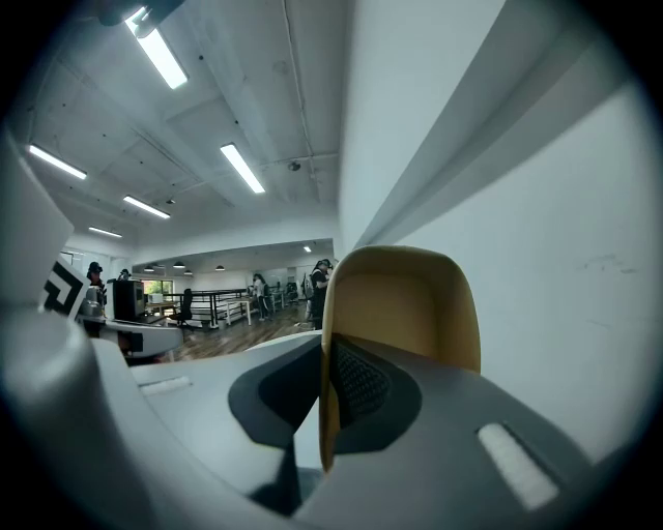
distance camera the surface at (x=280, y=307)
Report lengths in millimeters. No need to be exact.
4854
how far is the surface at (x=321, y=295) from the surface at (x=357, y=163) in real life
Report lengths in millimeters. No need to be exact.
2166
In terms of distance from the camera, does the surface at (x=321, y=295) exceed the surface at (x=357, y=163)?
yes
